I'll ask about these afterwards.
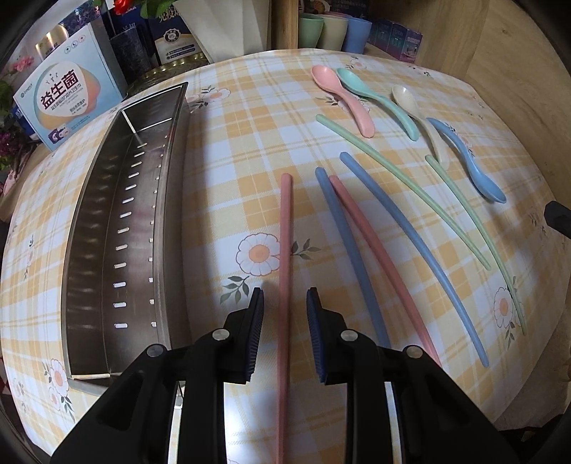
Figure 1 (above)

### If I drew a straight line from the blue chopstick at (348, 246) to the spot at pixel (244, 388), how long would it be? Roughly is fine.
11 cm.

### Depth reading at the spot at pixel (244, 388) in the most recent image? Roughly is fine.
11 cm.

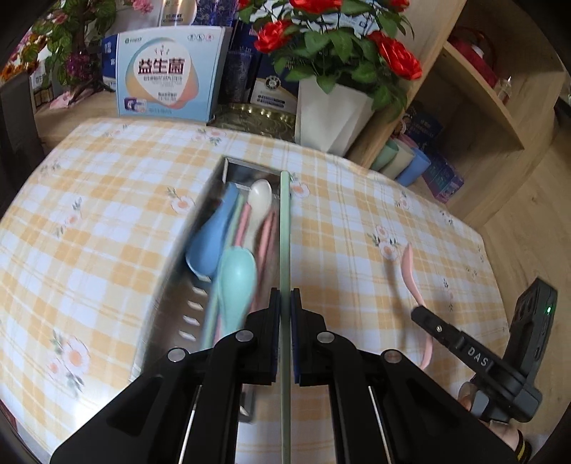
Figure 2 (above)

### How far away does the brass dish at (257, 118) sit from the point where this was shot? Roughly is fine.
52 cm.

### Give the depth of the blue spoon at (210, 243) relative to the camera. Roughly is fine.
23 cm.

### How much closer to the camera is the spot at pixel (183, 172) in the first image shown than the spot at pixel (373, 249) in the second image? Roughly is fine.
14 cm.

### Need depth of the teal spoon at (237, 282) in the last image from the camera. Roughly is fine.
20 cm.

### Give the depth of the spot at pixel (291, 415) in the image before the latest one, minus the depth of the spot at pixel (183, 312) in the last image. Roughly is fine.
-9 cm.

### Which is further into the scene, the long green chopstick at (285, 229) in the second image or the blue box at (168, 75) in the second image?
The blue box.

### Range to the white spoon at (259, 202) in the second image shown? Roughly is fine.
28 cm.

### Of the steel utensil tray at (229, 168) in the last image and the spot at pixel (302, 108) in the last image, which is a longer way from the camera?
The spot at pixel (302, 108) in the last image.

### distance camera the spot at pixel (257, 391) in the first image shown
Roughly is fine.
11 cm.

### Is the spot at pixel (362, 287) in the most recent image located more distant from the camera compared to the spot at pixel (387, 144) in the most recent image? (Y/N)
N.

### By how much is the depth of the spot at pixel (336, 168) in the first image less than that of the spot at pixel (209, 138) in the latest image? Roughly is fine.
19 cm.

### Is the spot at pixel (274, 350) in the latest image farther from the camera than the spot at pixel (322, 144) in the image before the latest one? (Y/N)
N.

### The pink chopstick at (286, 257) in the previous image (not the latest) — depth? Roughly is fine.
14 cm.

